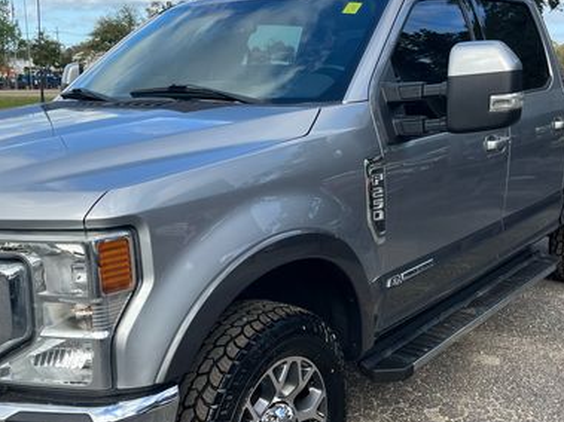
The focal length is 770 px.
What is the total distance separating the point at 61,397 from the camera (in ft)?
6.53

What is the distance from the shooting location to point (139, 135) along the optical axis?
2484 millimetres

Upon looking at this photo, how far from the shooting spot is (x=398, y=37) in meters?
3.32

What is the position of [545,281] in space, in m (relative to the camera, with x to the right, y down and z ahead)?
(1.94, 0.53, 5.88)

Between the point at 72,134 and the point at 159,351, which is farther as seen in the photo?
the point at 72,134

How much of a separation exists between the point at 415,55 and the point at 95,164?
1.75 m

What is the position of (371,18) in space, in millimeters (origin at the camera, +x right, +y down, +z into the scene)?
(367, -800, 3307)

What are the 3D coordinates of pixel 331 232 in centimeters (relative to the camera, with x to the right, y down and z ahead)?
(17, 8, 268)

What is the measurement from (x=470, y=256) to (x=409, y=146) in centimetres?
96

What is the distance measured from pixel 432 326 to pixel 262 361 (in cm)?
145

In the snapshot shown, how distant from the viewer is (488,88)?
293 cm

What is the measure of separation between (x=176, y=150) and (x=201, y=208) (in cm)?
26

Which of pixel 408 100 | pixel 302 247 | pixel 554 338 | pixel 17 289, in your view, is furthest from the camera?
pixel 554 338

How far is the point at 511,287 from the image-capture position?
168 inches

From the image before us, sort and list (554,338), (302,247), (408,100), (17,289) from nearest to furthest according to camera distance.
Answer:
(17,289), (302,247), (408,100), (554,338)

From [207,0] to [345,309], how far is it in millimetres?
1908

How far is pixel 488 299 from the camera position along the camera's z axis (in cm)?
408

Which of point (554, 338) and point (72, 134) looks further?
point (554, 338)

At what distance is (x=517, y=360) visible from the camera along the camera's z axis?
436cm

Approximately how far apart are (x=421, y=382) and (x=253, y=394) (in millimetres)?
1810

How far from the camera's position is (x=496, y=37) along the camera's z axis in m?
4.36

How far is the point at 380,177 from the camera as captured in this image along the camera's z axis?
296cm

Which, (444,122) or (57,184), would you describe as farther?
(444,122)
